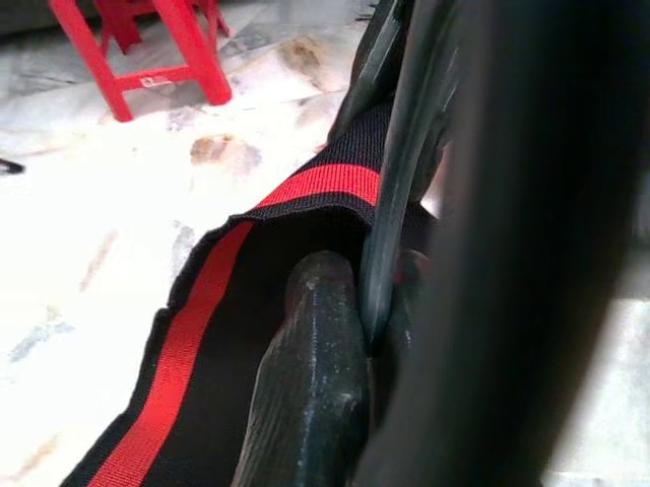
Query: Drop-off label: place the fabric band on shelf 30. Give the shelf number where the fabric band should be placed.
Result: The fabric band should be placed on shelf 30.
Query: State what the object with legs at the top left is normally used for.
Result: It looks like a stool, which is normally used for sitting on.
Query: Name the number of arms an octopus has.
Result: An octopus has eight arms.
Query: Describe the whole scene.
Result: A black fabric band with red stripes lies across the view, next to the dark gripper fingers and a thin dark bar. A large, blurry dark shape fills much of the right side. Behind them is a pale, marble-like floor with the legs of a red piece of furniture at the top left.
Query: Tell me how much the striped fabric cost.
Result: I can't tell what the fabric cost from a photo.
Query: Between pixel 516,305 and pixel 85,121, which is further from where the shot was taken? Use a full sentence.
Result: Comparing pixel 516,305 and pixel 85,121, the more distant object is pixel 85,121.
Query: Along the viewing direction, how far away is the thin dark bar at 390,203? Use a full sentence.
Result: The thin dark bar at 390,203 has a depth from the camera of 7.2 centimeters.
